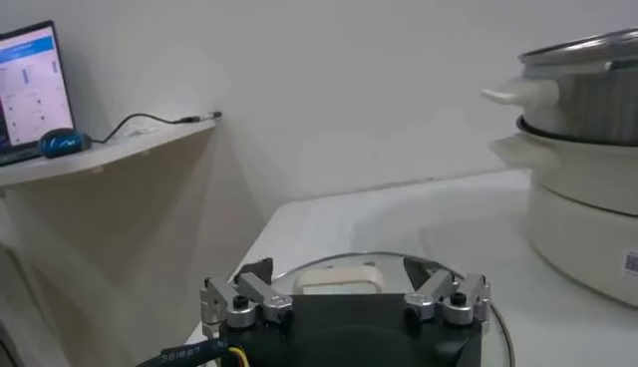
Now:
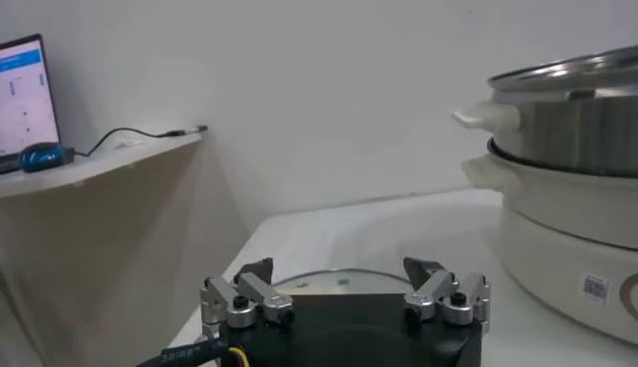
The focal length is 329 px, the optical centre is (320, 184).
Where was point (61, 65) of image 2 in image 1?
[73, 52]
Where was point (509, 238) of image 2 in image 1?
[539, 217]
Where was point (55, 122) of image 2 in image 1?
[69, 110]
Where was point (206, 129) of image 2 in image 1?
[221, 115]
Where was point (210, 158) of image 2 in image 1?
[224, 144]
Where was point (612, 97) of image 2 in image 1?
out of view
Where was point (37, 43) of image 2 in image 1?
[49, 29]
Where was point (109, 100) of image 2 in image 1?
[122, 87]
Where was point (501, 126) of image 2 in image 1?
[539, 100]
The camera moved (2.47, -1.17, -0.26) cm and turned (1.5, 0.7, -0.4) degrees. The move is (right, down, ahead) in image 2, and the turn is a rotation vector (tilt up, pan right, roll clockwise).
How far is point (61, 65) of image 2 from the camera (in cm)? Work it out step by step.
In image 1: (73, 52)
Lens distortion: small
Without the rotation = (73, 52) rotated by (-1.5, -0.7, 0.4) degrees = (70, 59)
Parallax in x = 70 - 61 = 9 px, too small to triangulate
Depth ~ 75.2 cm
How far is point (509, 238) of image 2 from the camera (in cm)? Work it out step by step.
In image 1: (539, 217)
Lens distortion: small
Without the rotation = (539, 217) rotated by (-1.5, -0.7, 0.4) degrees = (534, 227)
Parallax in x = 534 - 509 = 25 px
Pixels from centre = 534 - 320 = 214 px
Depth = (focal length * move right - pixels from centre * move ahead) / parallax = (329 * 2.47 - 214 * (-0.26)) / 25 = (812.63 - (-55.64)) / 25 = 868.27 / 25 = 34.7 cm
